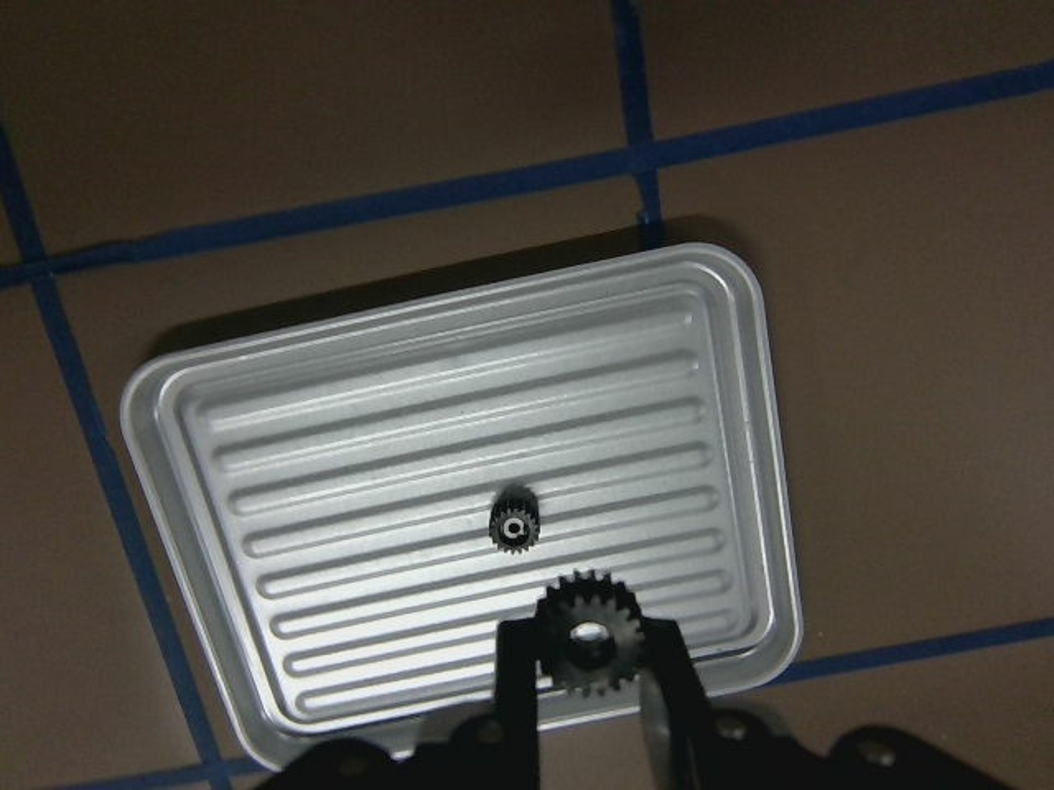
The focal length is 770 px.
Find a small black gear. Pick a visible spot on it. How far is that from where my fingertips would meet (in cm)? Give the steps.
Where the fingertips would meet: at (586, 670), depth ≈ 16.0 cm
Small black gear: at (587, 616), depth ≈ 15.3 cm
Ahead = object depth - fingertip depth = 15.3 - 16.0 = -0.7 cm
Right of the fingertips ≈ 0.0 cm
Down from the fingertips ≈ -1.4 cm
Total distance = √(ahead² + right² + down²) = √((-0.7)² + 0.0² + (-1.4)²) = 1.6 cm
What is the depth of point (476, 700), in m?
0.387
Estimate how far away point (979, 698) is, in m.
0.405
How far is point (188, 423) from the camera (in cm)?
33.8
